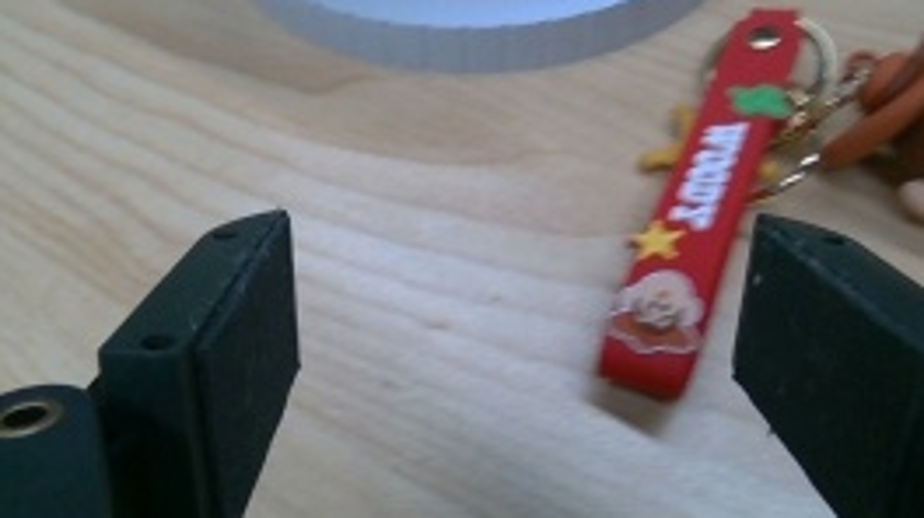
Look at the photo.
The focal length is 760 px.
Grasp planning: width of the red keychain strap located at <684, 246>? Tell me briefly. Answer: 0.6 inches or so.
How far does the red keychain strap located at <684, 246> lie from the point of view of this shot? Tell me briefly. Answer: Its depth is about 5.9 inches.
